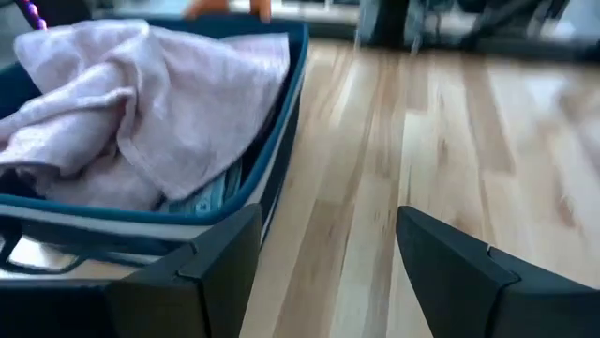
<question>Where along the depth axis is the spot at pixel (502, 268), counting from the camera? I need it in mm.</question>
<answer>63mm</answer>
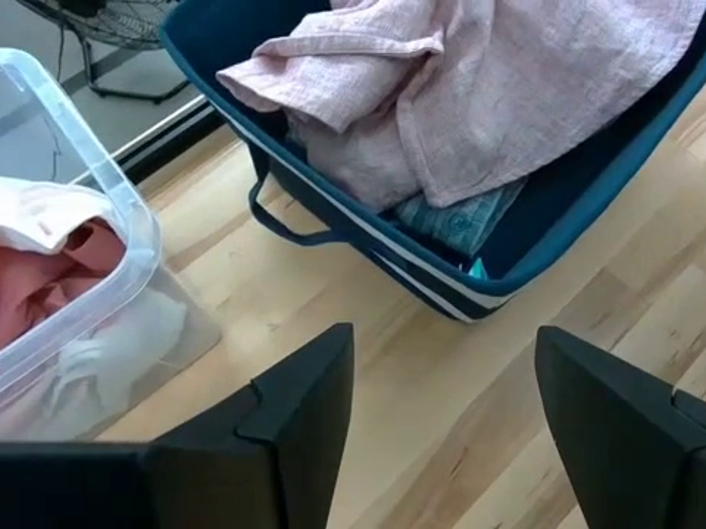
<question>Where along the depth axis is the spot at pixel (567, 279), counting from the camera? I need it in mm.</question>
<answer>345mm</answer>
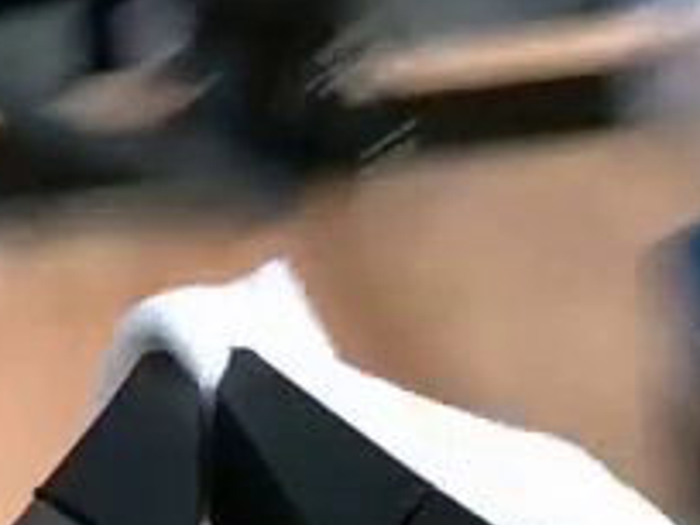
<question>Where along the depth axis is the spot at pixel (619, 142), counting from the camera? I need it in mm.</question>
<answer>754mm</answer>
